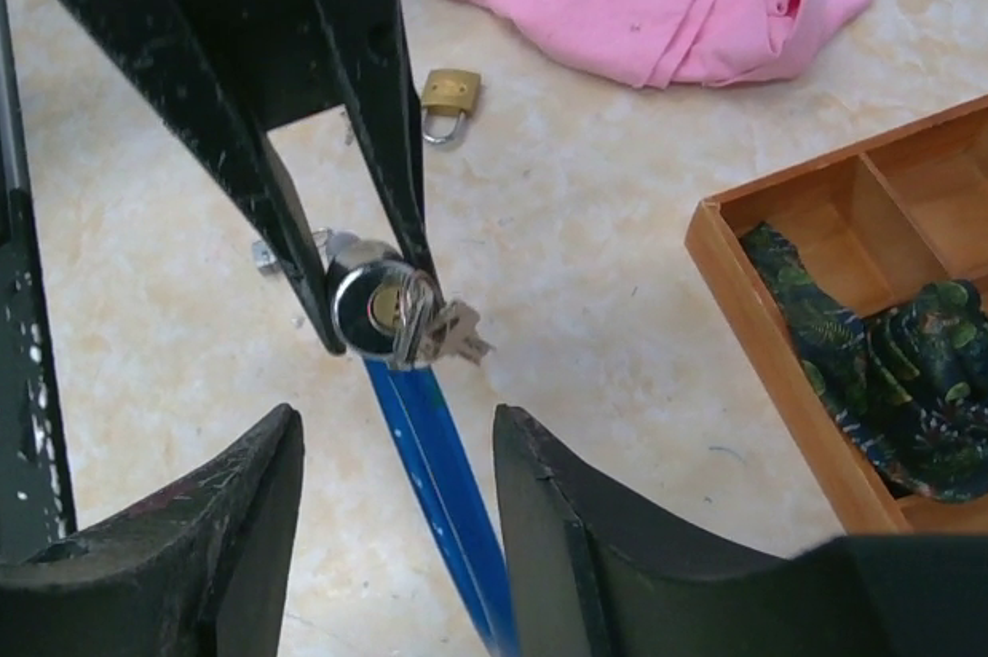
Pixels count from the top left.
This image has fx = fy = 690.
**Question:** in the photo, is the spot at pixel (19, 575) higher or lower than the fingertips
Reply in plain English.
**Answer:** In the photo, the spot at pixel (19, 575) appears lower than the fingertips.

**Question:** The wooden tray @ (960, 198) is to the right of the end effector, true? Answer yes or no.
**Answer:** Yes

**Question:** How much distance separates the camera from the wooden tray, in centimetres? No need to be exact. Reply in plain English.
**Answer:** It's about 39 cm away.

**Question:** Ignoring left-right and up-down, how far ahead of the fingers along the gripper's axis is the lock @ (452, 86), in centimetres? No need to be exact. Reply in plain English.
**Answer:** Roughly 35 cm ahead of the tips.

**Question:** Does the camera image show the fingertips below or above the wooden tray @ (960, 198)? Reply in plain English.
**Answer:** In the camera image, the fingertips are below the wooden tray @ (960, 198).

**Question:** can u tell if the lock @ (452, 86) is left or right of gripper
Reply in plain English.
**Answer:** Right, I think.

